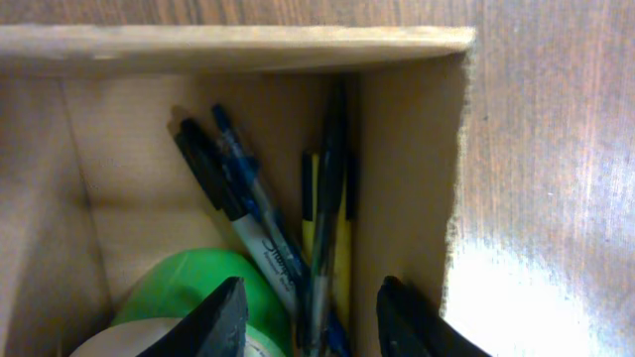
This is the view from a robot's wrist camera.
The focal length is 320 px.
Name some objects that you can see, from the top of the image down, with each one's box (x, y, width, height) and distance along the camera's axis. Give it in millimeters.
black pen: [305, 81, 42, 276]; 148 mm
blue pen: [211, 104, 139, 253]; 161 mm

